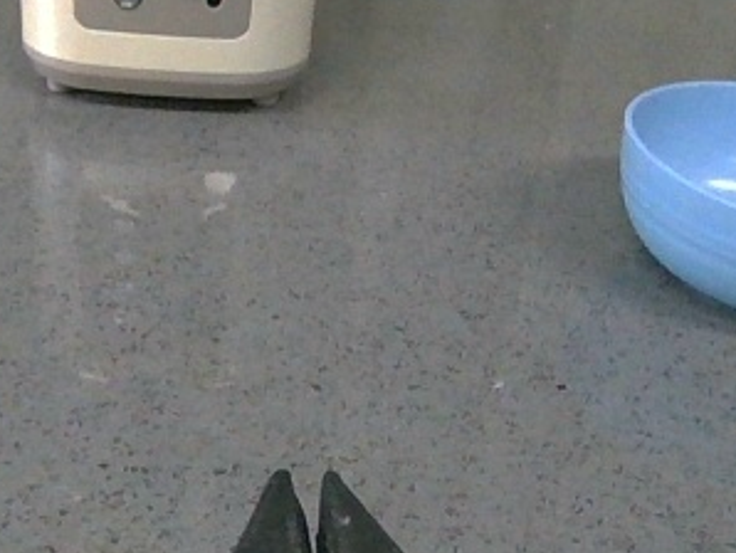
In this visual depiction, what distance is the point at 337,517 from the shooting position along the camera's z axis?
92 mm

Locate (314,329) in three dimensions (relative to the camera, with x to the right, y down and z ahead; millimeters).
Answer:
(-20, 19, 355)

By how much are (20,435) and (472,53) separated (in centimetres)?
42.9

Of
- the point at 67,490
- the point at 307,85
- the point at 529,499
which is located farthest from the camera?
the point at 307,85

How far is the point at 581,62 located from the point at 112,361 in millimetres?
411

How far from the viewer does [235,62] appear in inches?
18.74

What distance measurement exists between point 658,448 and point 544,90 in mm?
307

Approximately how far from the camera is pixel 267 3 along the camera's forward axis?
464 mm

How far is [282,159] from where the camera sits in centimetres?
46.9

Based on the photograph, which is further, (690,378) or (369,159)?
(369,159)

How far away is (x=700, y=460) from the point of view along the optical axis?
1.064 feet

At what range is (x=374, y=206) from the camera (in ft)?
1.451

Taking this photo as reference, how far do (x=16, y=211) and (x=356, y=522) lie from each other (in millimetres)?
344

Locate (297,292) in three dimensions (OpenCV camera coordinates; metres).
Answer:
(-0.027, 0.006, 0.374)

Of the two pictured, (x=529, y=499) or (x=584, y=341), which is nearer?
(x=529, y=499)

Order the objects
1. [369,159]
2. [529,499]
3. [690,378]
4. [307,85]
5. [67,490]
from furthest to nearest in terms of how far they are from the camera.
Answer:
[307,85], [369,159], [690,378], [529,499], [67,490]

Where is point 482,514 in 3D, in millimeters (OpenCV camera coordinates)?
(32, 68, 289)

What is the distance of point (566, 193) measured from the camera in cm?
47.4

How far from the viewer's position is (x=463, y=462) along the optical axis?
0.307 metres

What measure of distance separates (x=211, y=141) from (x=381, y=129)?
91mm

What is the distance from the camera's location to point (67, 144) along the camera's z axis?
455 millimetres

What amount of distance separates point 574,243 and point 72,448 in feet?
0.781

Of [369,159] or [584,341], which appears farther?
[369,159]
